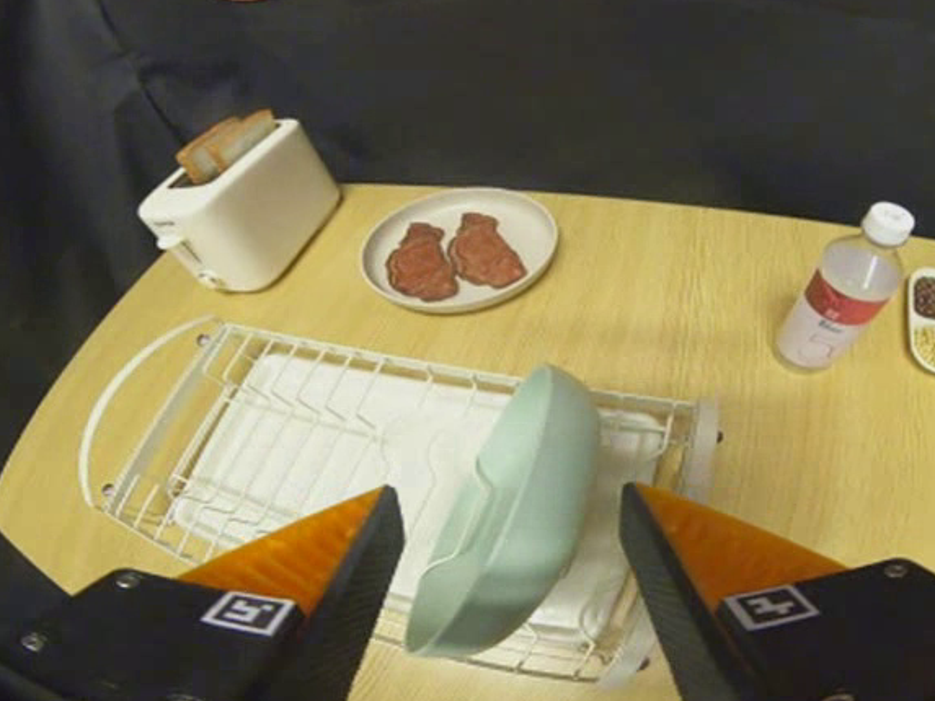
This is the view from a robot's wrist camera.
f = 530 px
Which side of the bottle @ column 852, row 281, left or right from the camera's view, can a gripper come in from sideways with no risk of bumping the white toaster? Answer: right
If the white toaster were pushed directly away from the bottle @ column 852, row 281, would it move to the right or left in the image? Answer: left
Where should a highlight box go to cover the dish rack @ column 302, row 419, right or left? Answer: left
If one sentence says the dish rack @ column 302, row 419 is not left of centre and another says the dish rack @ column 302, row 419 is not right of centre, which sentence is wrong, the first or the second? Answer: the first
